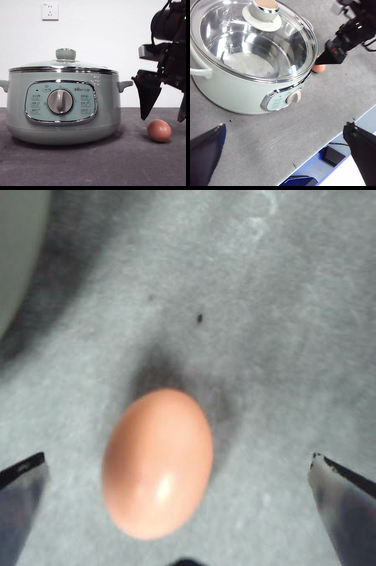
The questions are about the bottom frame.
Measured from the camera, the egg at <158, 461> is 139 millimeters away.
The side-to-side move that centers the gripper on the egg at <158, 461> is 8 millimeters to the left.
